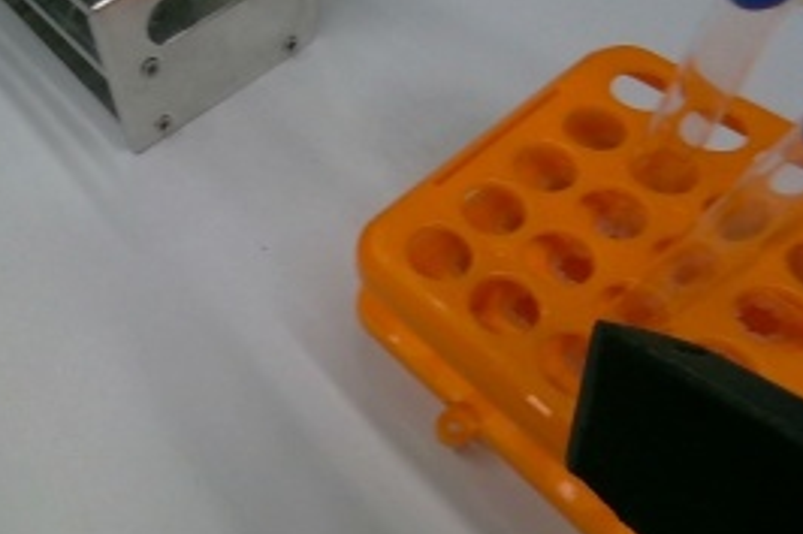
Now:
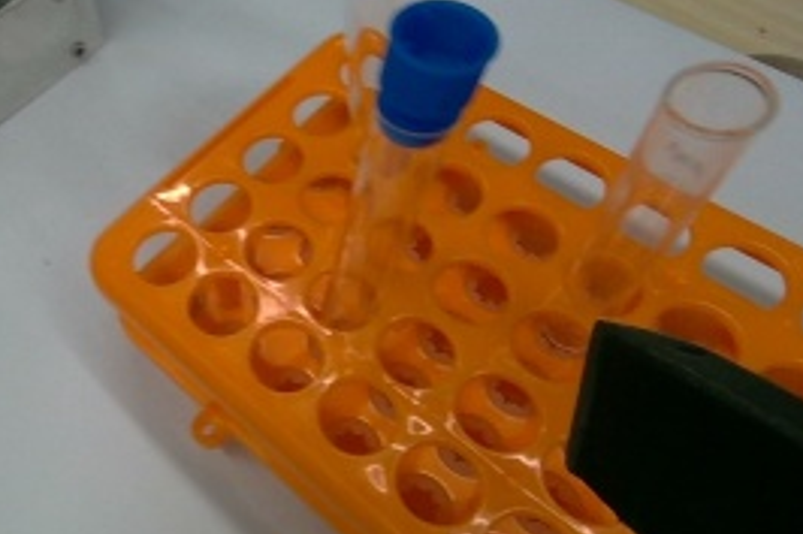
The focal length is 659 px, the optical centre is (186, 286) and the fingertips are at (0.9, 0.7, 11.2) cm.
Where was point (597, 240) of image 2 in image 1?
out of view
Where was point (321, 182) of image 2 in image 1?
[598, 196]
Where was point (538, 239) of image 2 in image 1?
out of view
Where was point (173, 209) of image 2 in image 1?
[445, 207]
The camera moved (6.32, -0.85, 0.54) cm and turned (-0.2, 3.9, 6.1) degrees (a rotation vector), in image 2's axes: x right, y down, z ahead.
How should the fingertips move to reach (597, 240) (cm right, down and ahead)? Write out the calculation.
In image 1: out of view, so can't triangulate
Estimated depth: about 15.0 cm
Right of the camera = (x - centre x) * depth / focal length = (597 - 186) * 15.0 / 659 = 9.4 cm
Down from the camera = (y - centre y) * depth / focal length = (240 - 286) * 15.0 / 659 = -1.0 cm
Offset = (right, down, depth) - fingertips = (9.4, -1.0, 15.0) - (0.9, 0.7, 11.2) = (8.5, -1.7, 3.8) cm
Is that point where the fingertips would close? no
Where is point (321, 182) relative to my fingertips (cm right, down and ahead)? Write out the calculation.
In image 1: (598, 196)
Lens distortion: small
Corrected for the turn = (598, 196) rotated by (0.2, -3.9, -6.1) degrees = (527, 158)
Shift in x = 527 - 321 = 206 px
Pixels from centre = 527 - 186 = 341 px
Depth = (focal length * move right - pixels from centre * move ahead) / shift = (659 * 6.32 - 341 * 0.54) / 206 = (4164.88 - 184.14) / 206 = 3980.74 / 206 = 19.3 cm
Right of the camera = (x - centre x) * depth / focal length = (321 - 186) * 19.3 / 659 = 4.0 cm
Down from the camera = (y - centre y) * depth / focal length = (182 - 286) * 19.3 / 659 = -3.0 cm
Offset = (right, down, depth) - fingertips = (4.0, -3.0, 19.3) - (0.9, 0.7, 11.2) = (3.1, -3.7, 8.1) cm
Is that point where the fingertips would close? no
